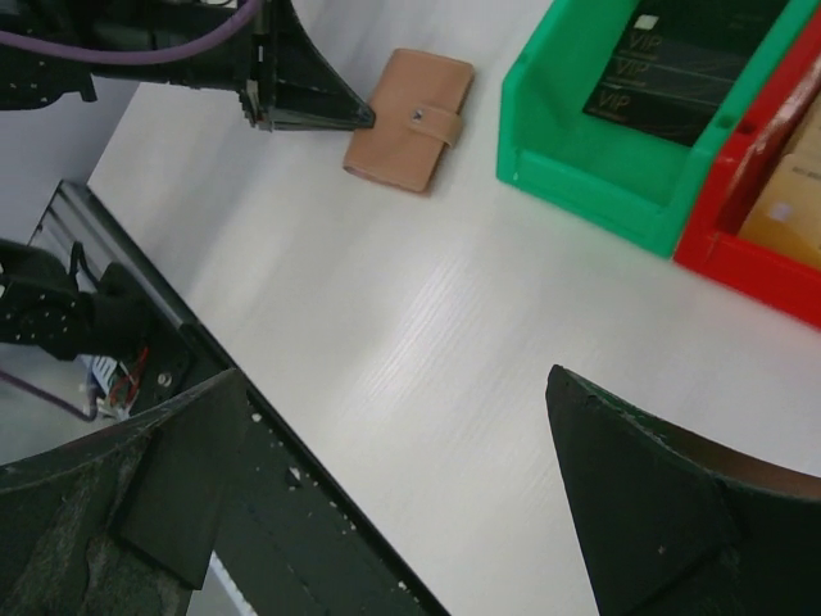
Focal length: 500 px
Are the gripper fingertips closer than 20 cm to the card holder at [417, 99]? Write 1 for yes and 0 for no. 0
